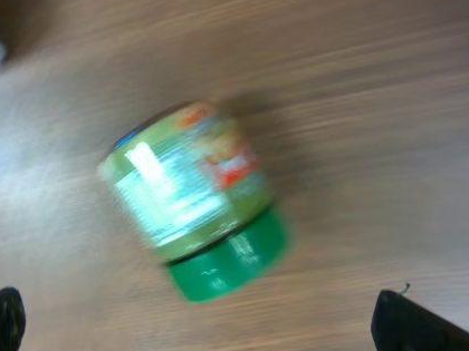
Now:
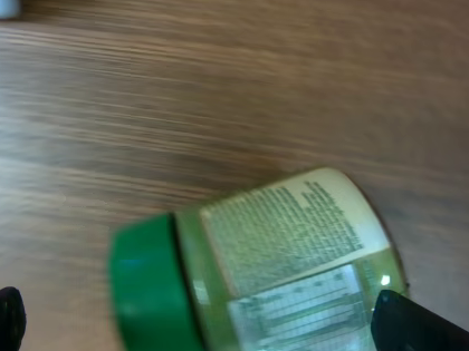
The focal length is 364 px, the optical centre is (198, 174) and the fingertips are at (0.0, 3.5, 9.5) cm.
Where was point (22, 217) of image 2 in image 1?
[66, 201]
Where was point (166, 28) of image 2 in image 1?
[106, 29]
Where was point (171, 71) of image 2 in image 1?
[120, 60]
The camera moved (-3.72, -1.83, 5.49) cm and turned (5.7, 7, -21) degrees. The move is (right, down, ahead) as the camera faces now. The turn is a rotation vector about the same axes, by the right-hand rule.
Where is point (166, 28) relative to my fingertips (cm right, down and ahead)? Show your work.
In image 1: (106, 29)
Lens distortion: small
With the camera's turn undone = (106, 29) rotated by (-5.7, -7, 21) degrees = (115, 34)
Disparity in x = 115 - 166 = -51 px
Pixels from centre = 115 - 198 = -83 px
Depth = (focal length * move right - pixels from centre * move ahead) / disparity = (364 * (-3.72) - (-83) * 5.49) / (-51) = (-1354.08 - (-455.67)) / (-51) = -898.41 / (-51) = 17.6 cm
Right of the camera = (x - centre x) * depth / focal length = (166 - 198) * 17.6 / 364 = -1.5 cm
Down from the camera = (y - centre y) * depth / focal length = (28 - 174) * 17.6 / 364 = -7.1 cm
Offset = (right, down, depth) - fingertips = (-1.5, -7.1, 17.6) - (0.0, 3.5, 9.5) = (-1.5, -10.6, 8.1) cm
If I closed now, would that point be between the fingertips? no
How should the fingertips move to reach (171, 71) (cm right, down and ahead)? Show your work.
In image 1: (120, 60)
Lens distortion: small
With the camera's turn undone = (120, 60) rotated by (-5.7, -7, 21) degrees = (116, 67)
Disparity in x = 116 - 171 = -55 px
Pixels from centre = 116 - 198 = -82 px
Depth = (focal length * move right - pixels from centre * move ahead) / disparity = (364 * (-3.72) - (-82) * 5.49) / (-55) = (-1354.08 - (-450.18)) / (-55) = -903.9 / (-55) = 16.4 cm
Right of the camera = (x - centre x) * depth / focal length = (171 - 198) * 16.4 / 364 = -1.2 cm
Down from the camera = (y - centre y) * depth / focal length = (71 - 174) * 16.4 / 364 = -4.6 cm
Offset = (right, down, depth) - fingertips = (-1.2, -4.6, 16.4) - (0.0, 3.5, 9.5) = (-1.2, -8.1, 6.9) cm
If I closed now, would that point be between the fingertips? no
